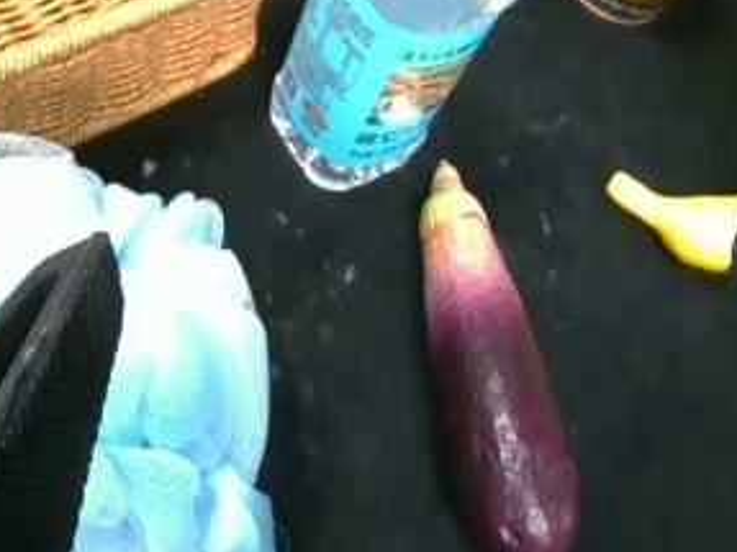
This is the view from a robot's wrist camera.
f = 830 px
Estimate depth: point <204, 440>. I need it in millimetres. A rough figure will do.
213 millimeters
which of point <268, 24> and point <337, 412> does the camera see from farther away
point <268, 24>
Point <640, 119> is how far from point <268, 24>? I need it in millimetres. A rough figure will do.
194 millimeters
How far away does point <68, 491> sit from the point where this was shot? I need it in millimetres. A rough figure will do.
103 millimeters
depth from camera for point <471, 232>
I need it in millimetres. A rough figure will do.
332 millimeters
